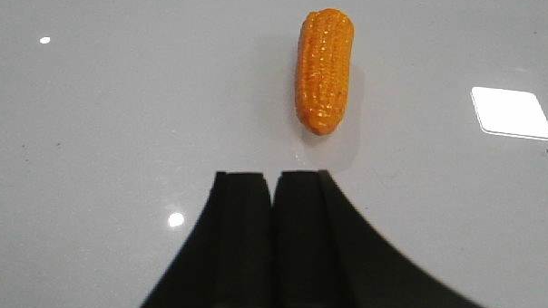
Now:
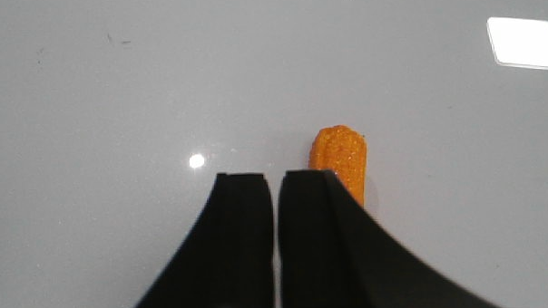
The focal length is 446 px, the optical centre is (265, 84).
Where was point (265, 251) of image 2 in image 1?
on the gripper
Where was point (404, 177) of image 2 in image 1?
[389, 67]
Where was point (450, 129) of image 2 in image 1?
[433, 38]
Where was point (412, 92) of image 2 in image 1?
[396, 14]
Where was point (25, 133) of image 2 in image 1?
[24, 26]
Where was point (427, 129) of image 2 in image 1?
[411, 37]
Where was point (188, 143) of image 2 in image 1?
[181, 39]
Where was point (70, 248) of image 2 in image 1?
[59, 103]
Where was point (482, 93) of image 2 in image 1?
[462, 17]
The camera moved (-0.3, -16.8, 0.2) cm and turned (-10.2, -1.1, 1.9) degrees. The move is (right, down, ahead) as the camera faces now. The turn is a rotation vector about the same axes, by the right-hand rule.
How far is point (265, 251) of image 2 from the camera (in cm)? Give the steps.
Same point in image 1: it moves with the camera, so can't triangulate
Depth ~ 9.2 cm
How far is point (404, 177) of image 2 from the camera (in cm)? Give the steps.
Same point in image 1: (389, 67)
Lens distortion: small
Without the rotation = (389, 67) rotated by (10.2, 1.1, -1.9) degrees = (399, -19)
Parallax in y = -19 - 177 = -196 px
Pixels from centre = -19 - 84 = -103 px
Depth = (focal length * move down - pixels from centre * move ahead) / parallax = (446 * (-16.8) - (-103) * 0.2) / (-196) = (-7492.8 - (-20.6)) / (-196) = -7472.2 / (-196) = 38.1 cm
